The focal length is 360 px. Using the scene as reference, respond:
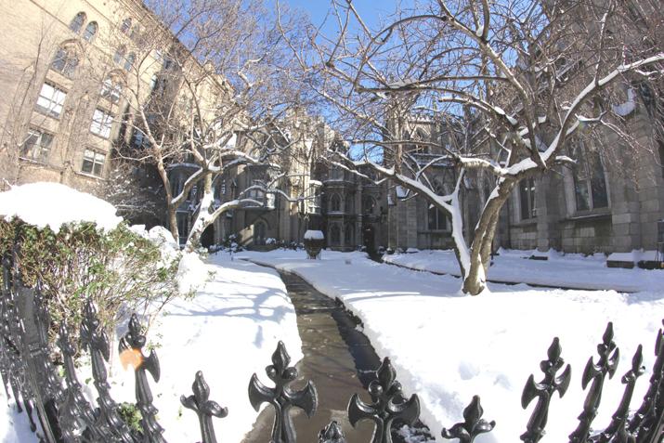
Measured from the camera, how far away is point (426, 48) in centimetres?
644

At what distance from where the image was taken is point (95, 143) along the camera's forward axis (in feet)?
89.1

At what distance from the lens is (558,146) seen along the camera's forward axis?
7.21m

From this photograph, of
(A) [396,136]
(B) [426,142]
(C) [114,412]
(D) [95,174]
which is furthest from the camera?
(D) [95,174]

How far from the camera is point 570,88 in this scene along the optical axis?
10070 mm

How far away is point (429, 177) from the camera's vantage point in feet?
82.9

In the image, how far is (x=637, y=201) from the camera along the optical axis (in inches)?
445

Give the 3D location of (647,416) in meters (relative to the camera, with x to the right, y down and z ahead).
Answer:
(1.40, 0.87, 1.60)

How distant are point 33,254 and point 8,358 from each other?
159 centimetres

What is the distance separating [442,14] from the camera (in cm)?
658

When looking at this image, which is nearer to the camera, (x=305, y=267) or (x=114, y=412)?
(x=114, y=412)

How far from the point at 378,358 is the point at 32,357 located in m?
4.42

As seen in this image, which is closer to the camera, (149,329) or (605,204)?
(149,329)

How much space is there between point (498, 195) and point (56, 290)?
26.9 feet

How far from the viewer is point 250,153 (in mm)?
23406

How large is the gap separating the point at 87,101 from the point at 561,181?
19.5m

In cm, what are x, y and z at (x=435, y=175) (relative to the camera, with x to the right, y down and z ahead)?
(669, -295, 2342)

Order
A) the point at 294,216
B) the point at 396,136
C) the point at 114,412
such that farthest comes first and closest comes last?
the point at 294,216
the point at 396,136
the point at 114,412

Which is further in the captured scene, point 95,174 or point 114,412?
point 95,174

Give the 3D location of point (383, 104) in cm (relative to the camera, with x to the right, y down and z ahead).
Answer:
(124, -285, 879)

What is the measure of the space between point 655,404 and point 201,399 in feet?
6.27

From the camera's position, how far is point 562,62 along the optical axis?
10102mm

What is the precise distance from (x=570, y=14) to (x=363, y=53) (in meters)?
3.69
